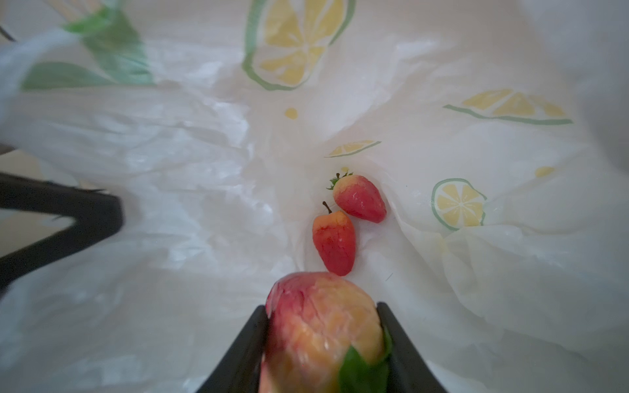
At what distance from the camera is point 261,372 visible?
81 millimetres

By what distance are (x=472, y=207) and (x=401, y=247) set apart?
9.3 cm

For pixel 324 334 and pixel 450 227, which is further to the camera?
pixel 450 227

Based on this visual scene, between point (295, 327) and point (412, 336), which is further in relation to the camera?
point (412, 336)

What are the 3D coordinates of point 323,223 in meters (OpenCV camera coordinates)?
(0.003, 0.038, 0.276)

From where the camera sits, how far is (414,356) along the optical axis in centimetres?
6.5

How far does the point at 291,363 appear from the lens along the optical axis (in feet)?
0.23

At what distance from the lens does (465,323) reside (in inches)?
8.14

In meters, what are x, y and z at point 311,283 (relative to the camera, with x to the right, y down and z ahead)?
(-0.004, 0.034, 0.086)

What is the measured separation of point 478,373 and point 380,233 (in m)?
0.15

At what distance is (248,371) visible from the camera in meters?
0.07

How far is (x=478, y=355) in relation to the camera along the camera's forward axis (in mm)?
193

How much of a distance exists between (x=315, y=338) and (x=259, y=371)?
0.03 metres

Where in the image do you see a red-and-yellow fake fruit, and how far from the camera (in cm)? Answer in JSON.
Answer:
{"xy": [323, 327], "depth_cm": 7.2}

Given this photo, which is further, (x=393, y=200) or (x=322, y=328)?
(x=393, y=200)

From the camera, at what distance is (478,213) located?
0.26m

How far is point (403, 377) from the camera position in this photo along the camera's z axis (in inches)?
2.41
